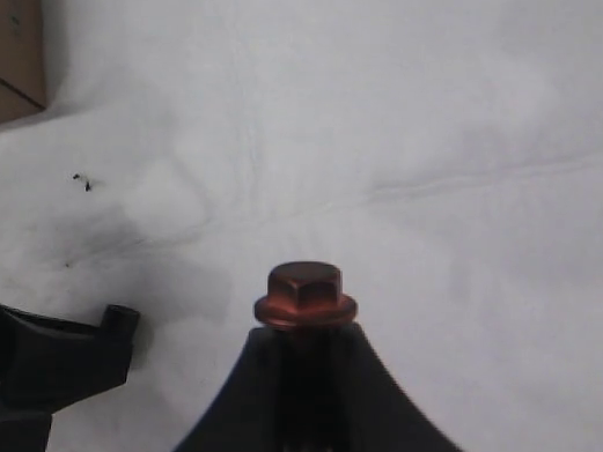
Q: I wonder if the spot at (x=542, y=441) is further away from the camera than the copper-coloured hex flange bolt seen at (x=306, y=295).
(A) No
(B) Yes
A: (B)
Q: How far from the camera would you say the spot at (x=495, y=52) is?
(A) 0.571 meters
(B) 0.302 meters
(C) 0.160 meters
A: (B)
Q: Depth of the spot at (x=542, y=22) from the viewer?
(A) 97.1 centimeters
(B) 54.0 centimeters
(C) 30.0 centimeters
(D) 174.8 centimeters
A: (C)
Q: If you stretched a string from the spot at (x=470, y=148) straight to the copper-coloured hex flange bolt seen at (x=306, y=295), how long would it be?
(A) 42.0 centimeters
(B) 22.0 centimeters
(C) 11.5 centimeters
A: (B)
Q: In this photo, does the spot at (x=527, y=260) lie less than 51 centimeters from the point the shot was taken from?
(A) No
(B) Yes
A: (B)
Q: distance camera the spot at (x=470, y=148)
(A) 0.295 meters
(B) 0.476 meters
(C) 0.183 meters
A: (A)
